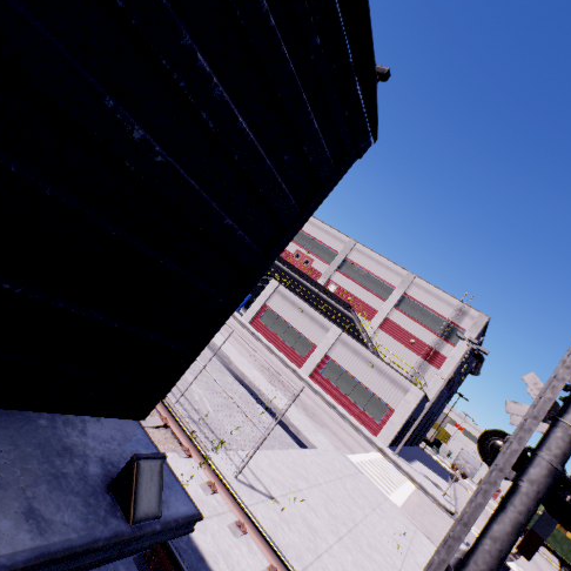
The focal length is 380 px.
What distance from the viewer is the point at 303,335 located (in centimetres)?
3466

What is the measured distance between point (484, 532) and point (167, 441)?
540cm

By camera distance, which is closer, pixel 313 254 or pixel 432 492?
pixel 432 492

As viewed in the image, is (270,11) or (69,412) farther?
(69,412)

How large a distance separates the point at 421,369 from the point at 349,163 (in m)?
37.5

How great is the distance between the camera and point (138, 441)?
3113 millimetres

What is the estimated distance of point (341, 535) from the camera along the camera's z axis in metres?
8.78

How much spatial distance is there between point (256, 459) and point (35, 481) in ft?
24.6

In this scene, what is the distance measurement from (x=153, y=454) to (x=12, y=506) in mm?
826

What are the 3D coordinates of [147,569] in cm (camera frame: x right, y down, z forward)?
(-144, 294, 422)

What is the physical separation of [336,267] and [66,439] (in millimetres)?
42754

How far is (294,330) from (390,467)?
47.0 ft

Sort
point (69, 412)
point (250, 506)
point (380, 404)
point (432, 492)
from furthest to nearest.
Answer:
1. point (380, 404)
2. point (432, 492)
3. point (250, 506)
4. point (69, 412)

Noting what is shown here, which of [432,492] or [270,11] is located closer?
[270,11]

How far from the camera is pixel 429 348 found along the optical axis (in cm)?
3796

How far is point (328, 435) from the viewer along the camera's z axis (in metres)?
18.8

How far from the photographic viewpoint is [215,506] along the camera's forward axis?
6170 millimetres

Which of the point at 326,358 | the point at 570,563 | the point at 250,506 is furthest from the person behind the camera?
the point at 570,563

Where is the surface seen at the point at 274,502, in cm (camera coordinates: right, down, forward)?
(-22, 420, 779)

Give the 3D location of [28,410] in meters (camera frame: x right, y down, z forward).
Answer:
(-1.65, 0.79, 2.49)

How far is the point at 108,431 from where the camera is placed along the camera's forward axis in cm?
294

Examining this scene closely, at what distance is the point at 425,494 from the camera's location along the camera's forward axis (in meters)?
24.2

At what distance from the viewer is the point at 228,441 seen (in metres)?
10.1
